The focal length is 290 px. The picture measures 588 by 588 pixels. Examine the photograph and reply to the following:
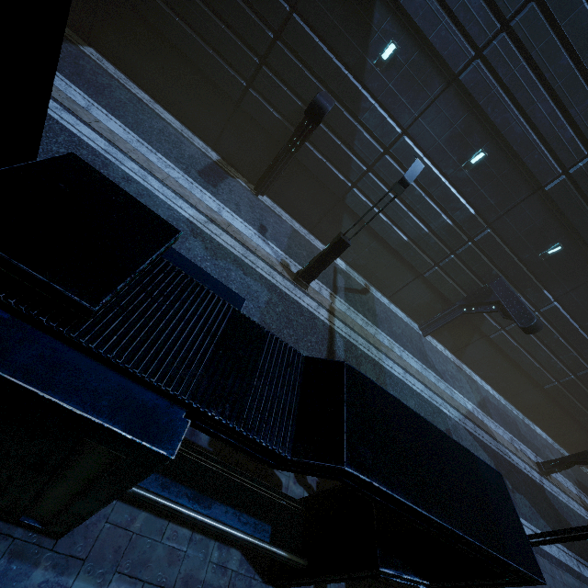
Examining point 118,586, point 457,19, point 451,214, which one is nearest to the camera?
point 118,586

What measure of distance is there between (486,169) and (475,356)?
11.5 meters

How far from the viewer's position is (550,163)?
11914 mm

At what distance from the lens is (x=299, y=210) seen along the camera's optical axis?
14695 millimetres

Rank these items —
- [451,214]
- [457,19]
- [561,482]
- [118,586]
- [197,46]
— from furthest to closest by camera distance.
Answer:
[561,482] > [451,214] > [197,46] > [457,19] > [118,586]

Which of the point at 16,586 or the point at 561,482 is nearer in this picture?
the point at 16,586

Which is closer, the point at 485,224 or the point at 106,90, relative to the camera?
the point at 106,90

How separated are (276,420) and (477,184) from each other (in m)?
14.5

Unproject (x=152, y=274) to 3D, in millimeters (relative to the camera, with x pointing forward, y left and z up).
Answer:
(2533, 1215, 170)

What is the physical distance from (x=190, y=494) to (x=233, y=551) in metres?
1.57

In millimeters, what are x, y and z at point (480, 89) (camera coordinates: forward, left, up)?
(10914, -6907, 7589)

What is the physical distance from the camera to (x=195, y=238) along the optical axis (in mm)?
8898

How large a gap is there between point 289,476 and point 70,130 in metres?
10.6

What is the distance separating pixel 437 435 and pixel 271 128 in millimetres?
12918

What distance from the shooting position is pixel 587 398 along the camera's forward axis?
743 inches

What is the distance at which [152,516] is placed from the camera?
4359 mm

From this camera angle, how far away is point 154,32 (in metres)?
11.4

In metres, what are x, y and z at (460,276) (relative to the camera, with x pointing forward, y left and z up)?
(15.27, -8.66, 0.93)

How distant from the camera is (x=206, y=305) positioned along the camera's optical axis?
8.91 ft

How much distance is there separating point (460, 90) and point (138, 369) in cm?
1439

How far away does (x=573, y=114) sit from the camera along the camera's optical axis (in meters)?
10.9

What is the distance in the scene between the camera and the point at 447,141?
12172 millimetres

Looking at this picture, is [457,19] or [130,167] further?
[457,19]
